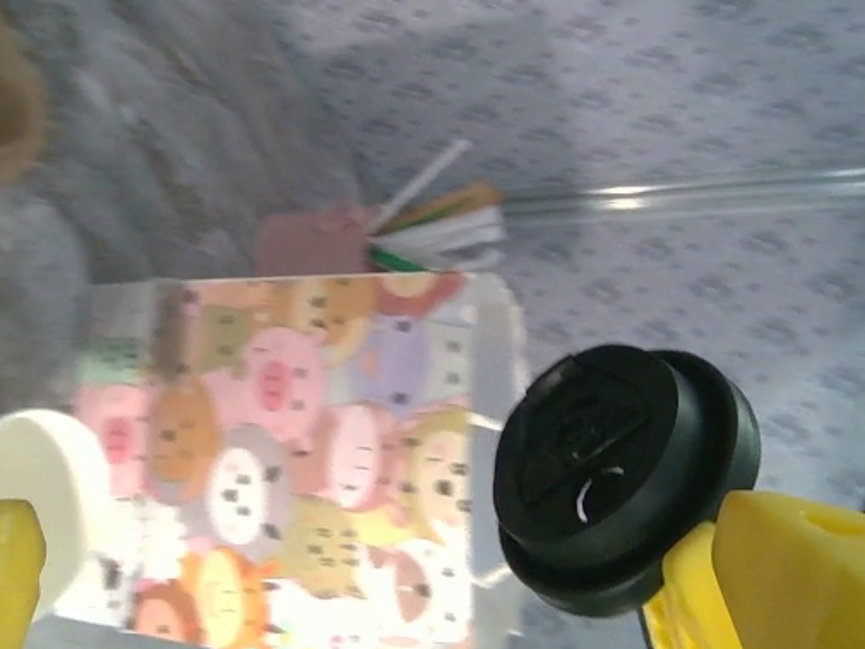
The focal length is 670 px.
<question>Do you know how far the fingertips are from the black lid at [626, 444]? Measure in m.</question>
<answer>0.122 m</answer>
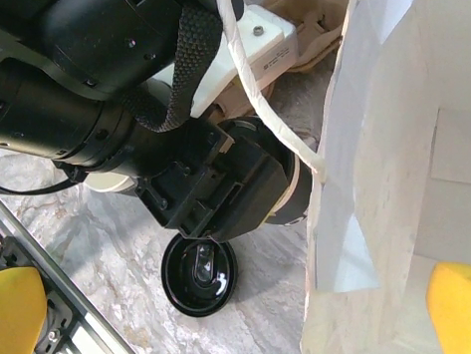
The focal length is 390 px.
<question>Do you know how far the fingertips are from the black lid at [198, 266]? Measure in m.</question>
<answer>0.340 m</answer>
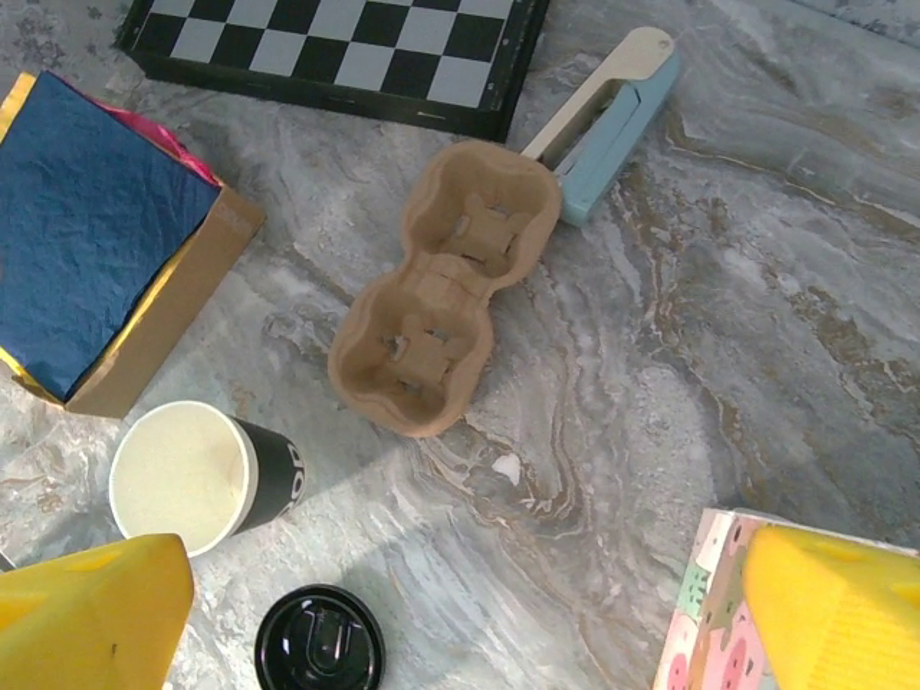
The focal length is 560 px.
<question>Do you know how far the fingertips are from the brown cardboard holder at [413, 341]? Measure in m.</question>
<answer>0.335 m</answer>
